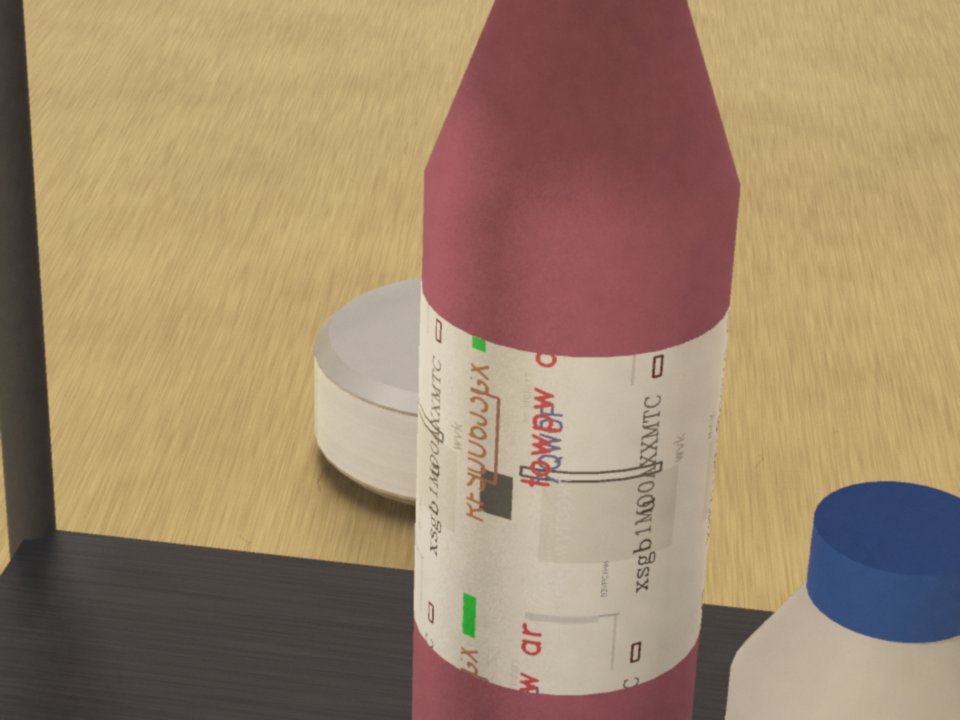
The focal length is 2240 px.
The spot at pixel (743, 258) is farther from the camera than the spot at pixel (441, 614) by 31.8 centimetres.
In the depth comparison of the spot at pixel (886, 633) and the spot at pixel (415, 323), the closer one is the spot at pixel (886, 633).
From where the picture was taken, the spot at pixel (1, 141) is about 51.4 centimetres away.
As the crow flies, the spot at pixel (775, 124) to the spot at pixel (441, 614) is 47.3 centimetres.
